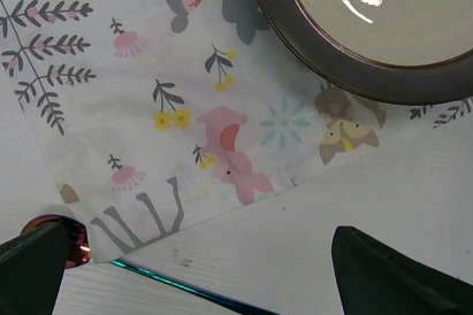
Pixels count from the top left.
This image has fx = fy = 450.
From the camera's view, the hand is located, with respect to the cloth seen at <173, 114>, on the right.
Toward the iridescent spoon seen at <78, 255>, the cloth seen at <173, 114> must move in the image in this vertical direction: down.
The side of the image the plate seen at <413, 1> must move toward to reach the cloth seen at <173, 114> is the left.
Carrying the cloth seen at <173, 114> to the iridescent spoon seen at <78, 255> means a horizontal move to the left in the frame.
